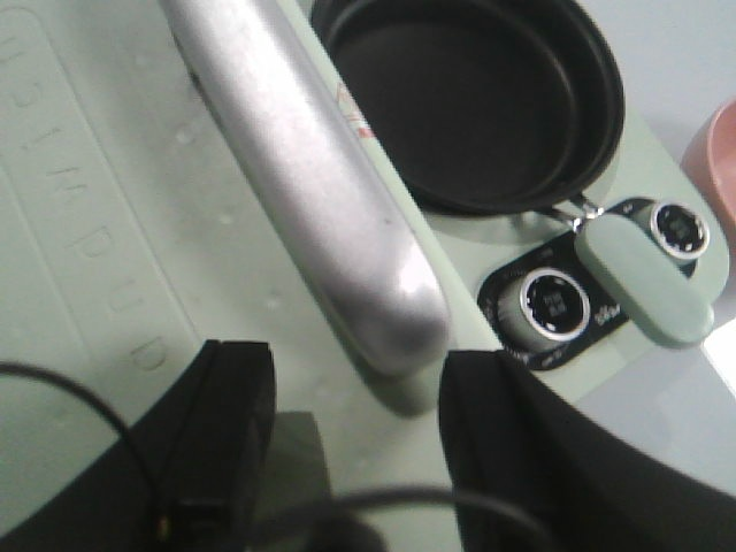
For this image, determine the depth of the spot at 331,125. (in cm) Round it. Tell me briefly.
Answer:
Estimated at 13 cm.
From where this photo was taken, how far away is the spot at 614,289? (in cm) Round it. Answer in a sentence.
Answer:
It's roughly 23 cm from the lens.
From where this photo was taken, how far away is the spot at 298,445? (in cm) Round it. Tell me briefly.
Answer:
Approximately 15 cm.
